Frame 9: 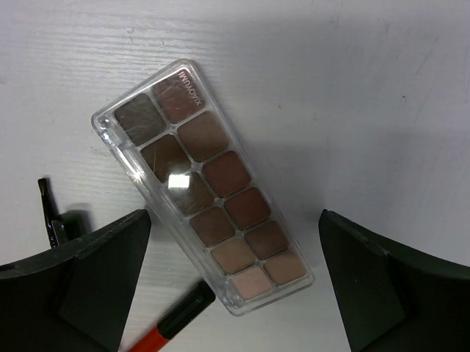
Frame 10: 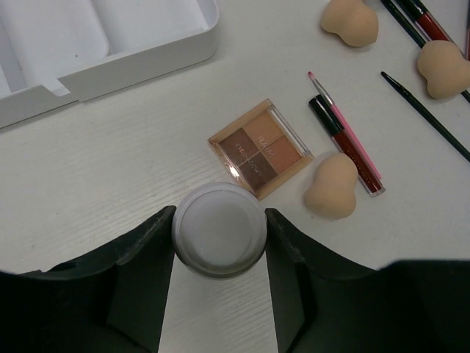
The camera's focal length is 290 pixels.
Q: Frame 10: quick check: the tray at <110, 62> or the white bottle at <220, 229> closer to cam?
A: The white bottle.
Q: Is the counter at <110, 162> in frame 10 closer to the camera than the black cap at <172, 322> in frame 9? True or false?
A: False.
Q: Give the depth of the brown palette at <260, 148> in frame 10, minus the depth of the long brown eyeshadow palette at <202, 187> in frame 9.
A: 4.1 inches.
